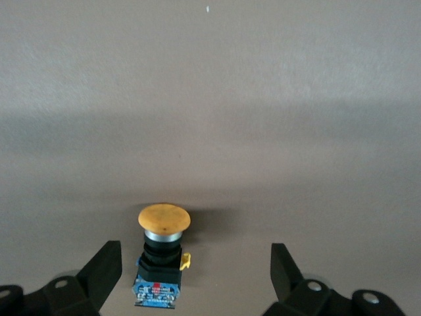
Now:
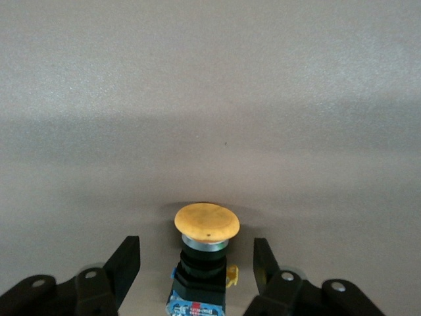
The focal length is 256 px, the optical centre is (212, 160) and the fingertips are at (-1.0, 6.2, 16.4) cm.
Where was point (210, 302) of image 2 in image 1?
[168, 282]
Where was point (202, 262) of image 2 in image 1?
[161, 251]
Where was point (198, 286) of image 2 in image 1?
[158, 270]
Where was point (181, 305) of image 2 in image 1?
[145, 285]
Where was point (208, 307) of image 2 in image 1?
[166, 286]
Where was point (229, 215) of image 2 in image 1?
[182, 213]
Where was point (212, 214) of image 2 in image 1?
[169, 213]
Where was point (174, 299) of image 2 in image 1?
[139, 282]
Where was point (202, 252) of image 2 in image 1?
[160, 243]
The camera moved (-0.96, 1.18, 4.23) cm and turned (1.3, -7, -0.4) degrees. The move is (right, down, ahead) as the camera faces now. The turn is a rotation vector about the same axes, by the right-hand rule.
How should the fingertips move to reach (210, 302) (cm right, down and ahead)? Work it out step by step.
Same point in image 1: (168, 282)
Lens distortion: small
With the camera's turn undone = (168, 282) rotated by (-1.3, 7, 0.4) degrees = (199, 287)
Parallax in y = 287 - 302 = -15 px
Pixels from centre = 287 - 160 = 127 px
Depth = (focal length · move down - pixels from centre · move ahead) / parallax = (256 · 1.18 - 127 · 4.23) / (-15) = (302.08 - 537.21) / (-15) = -235.13 / (-15) = 15.7 cm
Right of the camera = (x - centre x) · depth / focal length = (210 - 212) · 15.7 / 256 = -0.1 cm
Down from the camera = (y - centre y) · depth / focal length = (302 - 160) · 15.7 / 256 = 8.7 cm
From the fingertips = (right, down, depth) - fingertips = (-0.1, 8.7, 15.7) - (-1.0, 6.2, 16.4) = (0.9, 2.5, -0.7) cm
Between the fingers? no
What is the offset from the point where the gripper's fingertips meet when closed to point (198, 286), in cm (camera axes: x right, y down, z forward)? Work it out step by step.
Same point in image 1: (158, 270)
Lens distortion: small, but the shift is too small to rely on once the turn is undone
Depth ≈ 15.0 cm
Right of the camera = (x - centre x) · depth / focal length = (198 - 212) · 15.0 / 256 = -0.8 cm
Down from the camera = (y - centre y) · depth / focal length = (286 - 160) · 15.0 / 256 = 7.4 cm
From the fingertips = (right, down, depth) - fingertips = (-0.8, 7.4, 15.0) - (-1.0, 6.2, 16.4) = (0.2, 1.2, -1.4) cm
Between the fingers? maybe
